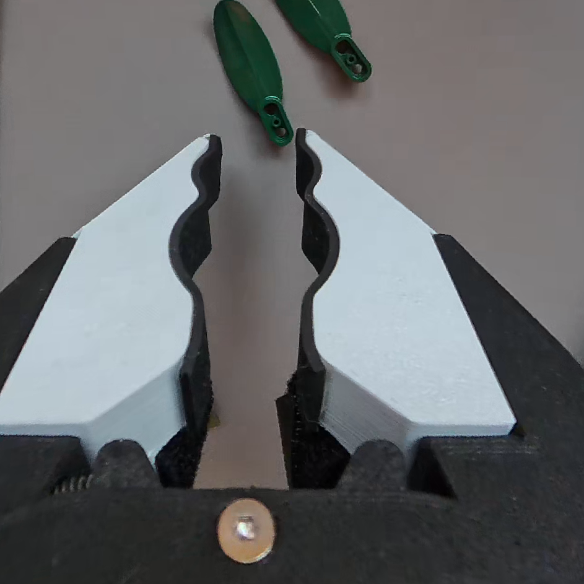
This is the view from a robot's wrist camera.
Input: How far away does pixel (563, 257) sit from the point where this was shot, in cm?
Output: 20.1 cm
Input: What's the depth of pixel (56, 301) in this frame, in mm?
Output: 81 mm
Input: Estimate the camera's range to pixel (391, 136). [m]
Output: 0.163 m
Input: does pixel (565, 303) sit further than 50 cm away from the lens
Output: No
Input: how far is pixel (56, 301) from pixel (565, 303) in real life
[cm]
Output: 20.0 cm
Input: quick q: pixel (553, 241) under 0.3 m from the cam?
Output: Yes
